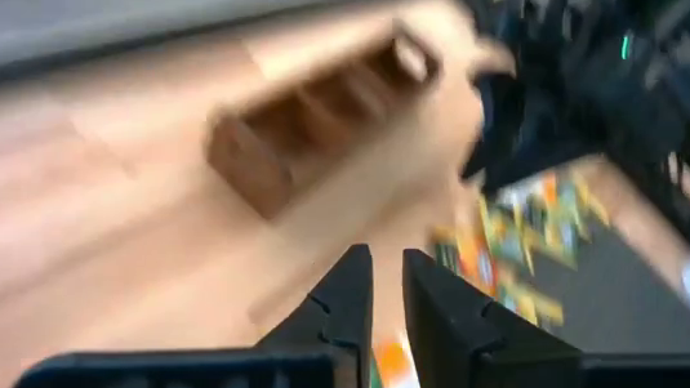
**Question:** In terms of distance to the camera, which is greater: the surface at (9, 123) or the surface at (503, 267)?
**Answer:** the surface at (503, 267)

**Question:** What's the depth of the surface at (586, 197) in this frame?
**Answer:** 51.6 cm

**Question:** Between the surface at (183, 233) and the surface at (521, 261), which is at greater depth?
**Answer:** the surface at (521, 261)

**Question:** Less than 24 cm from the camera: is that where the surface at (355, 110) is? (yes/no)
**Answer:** no

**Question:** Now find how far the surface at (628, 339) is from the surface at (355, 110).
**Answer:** 37.1 cm

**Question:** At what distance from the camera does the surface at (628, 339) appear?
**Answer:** 42.6 cm

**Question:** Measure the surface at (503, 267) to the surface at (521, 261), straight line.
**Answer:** 2.8 cm

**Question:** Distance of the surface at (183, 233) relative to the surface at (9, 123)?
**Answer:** 14.0 cm

